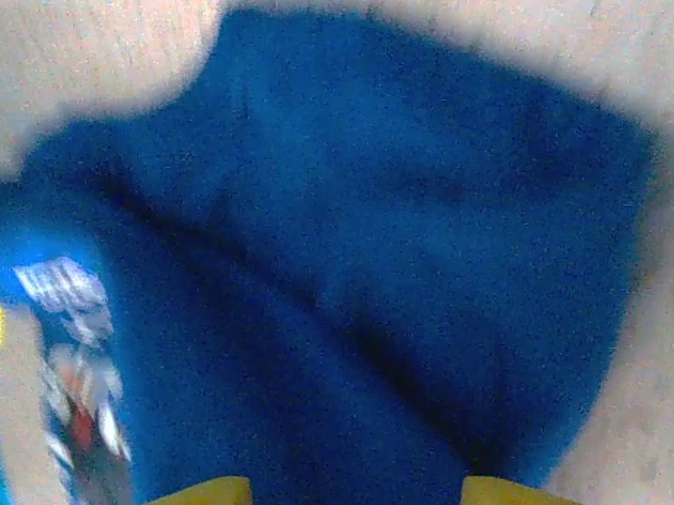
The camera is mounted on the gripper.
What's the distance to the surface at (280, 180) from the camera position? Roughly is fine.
17 cm

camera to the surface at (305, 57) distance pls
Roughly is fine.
15 cm

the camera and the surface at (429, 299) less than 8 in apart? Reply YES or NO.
YES

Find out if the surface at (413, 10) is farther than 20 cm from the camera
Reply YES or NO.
NO

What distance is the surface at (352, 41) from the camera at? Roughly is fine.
14 cm

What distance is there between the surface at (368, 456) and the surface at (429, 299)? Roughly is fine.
4 cm

